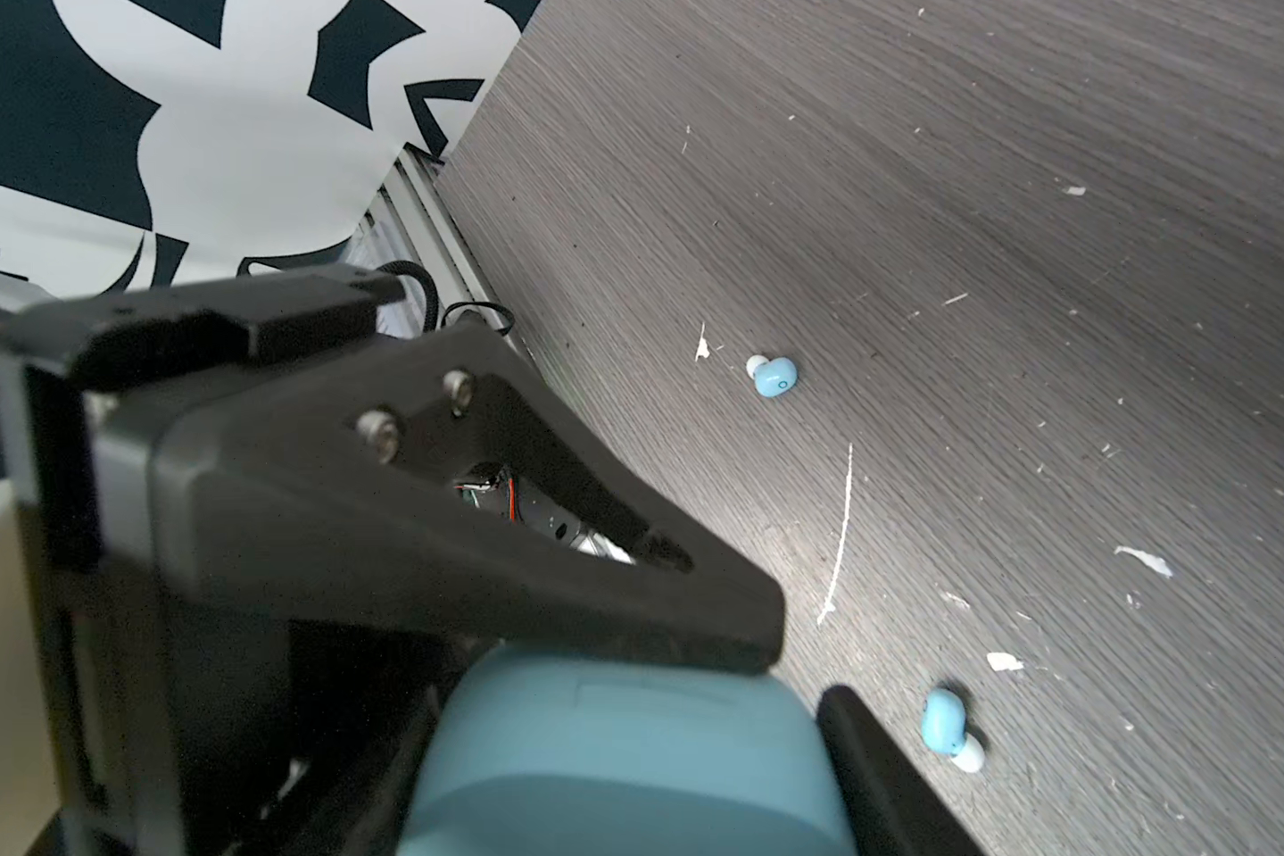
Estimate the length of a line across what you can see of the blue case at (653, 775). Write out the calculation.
Actual size ≈ 5.4 cm
Endpoints: (420, 775), (833, 775)
Size in the image = 833 − 420 = 413 px
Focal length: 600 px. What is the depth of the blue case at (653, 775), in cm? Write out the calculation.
Depth = focal length × actual size / size in the image = 600 × 5.4 / 413 = 7.8 cm
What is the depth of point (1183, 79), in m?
0.229
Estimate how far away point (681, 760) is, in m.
0.075
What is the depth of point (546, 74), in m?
0.476
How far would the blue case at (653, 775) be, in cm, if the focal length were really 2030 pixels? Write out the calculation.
Depth = focal length × actual size / size in the image = 2030 × 5.4 / 413 = 26.5 cm
